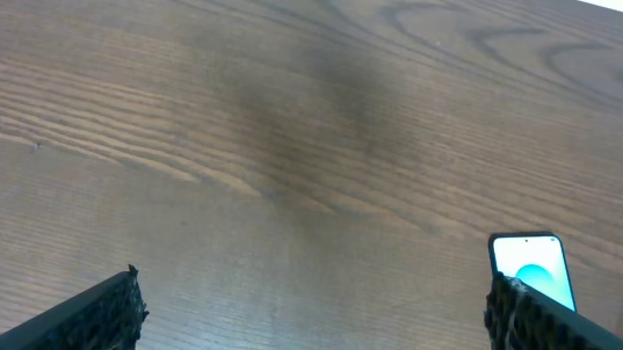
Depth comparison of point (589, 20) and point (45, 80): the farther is point (589, 20).
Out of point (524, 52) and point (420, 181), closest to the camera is point (420, 181).
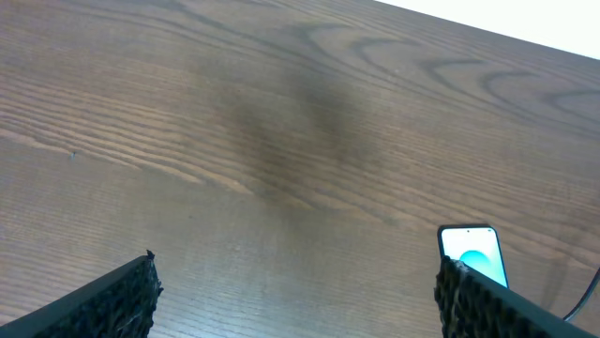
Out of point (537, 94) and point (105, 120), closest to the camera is point (105, 120).
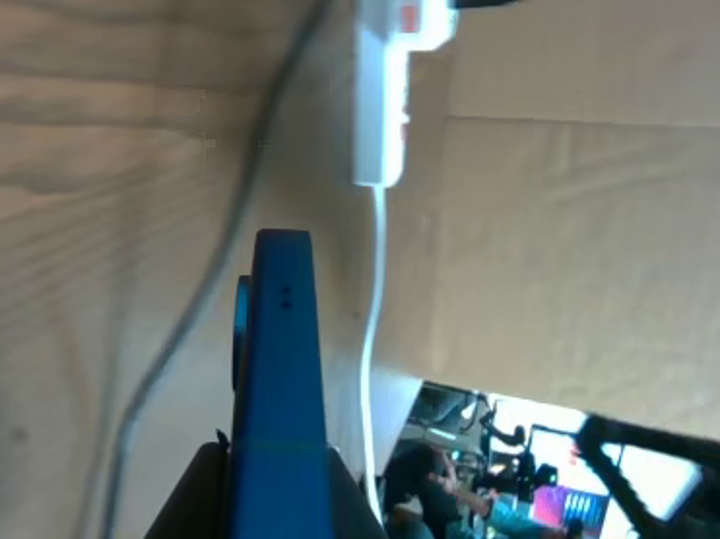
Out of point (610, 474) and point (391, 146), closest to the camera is point (610, 474).
